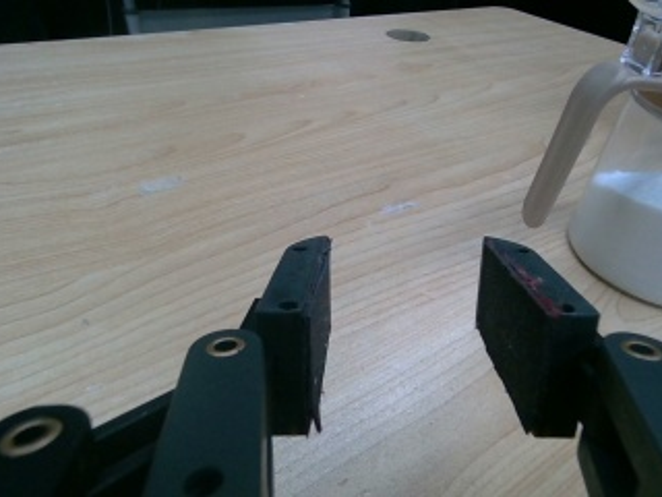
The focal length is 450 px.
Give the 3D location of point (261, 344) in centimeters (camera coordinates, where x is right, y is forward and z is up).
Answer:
(-1.0, 6.9, -1.5)

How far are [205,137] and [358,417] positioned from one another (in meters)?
0.21

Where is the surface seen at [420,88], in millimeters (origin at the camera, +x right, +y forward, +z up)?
(76, 372, 134)

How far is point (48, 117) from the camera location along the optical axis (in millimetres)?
298

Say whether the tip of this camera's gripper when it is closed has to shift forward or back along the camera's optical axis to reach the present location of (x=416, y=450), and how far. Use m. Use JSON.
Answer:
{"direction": "forward", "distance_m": 0.024}

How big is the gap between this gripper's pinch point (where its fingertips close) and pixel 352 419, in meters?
0.06

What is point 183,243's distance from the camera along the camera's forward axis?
0.683 ft

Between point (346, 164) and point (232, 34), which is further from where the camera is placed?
point (232, 34)

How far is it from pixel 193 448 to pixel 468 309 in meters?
0.15

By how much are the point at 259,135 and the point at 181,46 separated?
0.19 metres

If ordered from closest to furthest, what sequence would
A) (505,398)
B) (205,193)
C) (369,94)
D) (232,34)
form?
(505,398)
(205,193)
(369,94)
(232,34)

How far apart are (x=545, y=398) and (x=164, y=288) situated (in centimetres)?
15.3

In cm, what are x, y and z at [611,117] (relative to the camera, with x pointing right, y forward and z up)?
(22.6, 34.5, 10.6)

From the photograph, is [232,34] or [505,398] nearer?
[505,398]

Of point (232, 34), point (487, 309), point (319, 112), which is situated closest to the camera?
point (487, 309)

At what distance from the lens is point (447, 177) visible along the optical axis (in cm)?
26.2

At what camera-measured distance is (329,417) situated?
0.14 meters

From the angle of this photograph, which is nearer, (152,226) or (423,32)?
(152,226)

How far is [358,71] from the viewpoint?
1.297ft

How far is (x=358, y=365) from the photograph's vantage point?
0.16m

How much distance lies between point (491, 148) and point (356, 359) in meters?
0.20

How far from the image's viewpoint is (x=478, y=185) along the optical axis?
25.7cm

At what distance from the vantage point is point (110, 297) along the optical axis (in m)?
0.18

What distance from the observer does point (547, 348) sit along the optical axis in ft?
0.23

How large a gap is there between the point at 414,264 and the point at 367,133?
0.429 ft

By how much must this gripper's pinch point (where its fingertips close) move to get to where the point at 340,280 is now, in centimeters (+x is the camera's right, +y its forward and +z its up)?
(-1.3, 8.1, -0.6)

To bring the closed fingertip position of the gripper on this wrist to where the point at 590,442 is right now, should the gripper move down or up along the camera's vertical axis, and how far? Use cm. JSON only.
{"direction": "down", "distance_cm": 2.3}
